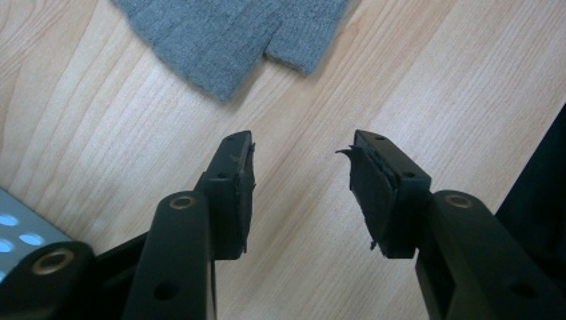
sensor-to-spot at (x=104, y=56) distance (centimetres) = 15.9
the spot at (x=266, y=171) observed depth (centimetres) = 15.4
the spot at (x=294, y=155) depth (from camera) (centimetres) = 15.4
